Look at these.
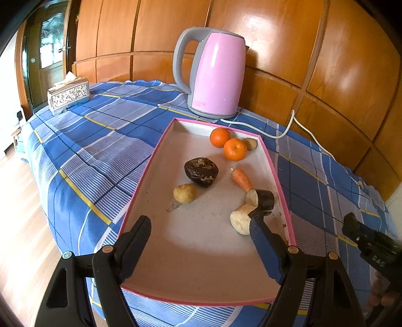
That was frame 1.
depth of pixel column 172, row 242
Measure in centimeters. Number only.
15.7
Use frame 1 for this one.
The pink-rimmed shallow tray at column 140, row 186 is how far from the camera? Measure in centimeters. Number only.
17.3
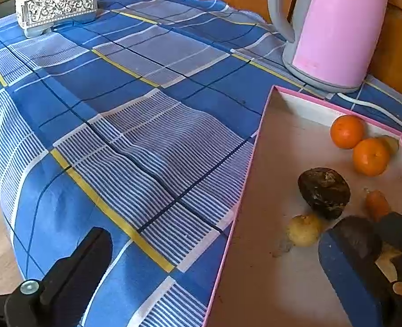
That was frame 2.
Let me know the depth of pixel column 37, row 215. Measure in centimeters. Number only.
21.3
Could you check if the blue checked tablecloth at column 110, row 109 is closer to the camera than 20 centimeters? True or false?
False
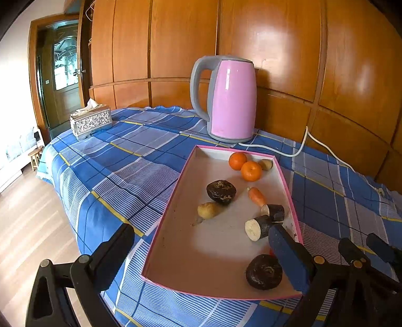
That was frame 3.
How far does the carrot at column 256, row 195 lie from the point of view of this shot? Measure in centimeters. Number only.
25.5
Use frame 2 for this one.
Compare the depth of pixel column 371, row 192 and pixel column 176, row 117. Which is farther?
pixel column 176, row 117
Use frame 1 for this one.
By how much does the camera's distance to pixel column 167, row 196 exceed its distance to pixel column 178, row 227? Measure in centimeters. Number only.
2.8
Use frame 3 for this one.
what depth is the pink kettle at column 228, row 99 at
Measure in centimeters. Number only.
39.5
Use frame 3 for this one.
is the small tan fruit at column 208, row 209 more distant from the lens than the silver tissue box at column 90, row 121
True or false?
False
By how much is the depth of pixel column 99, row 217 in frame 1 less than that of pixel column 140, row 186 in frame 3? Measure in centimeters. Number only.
12.7
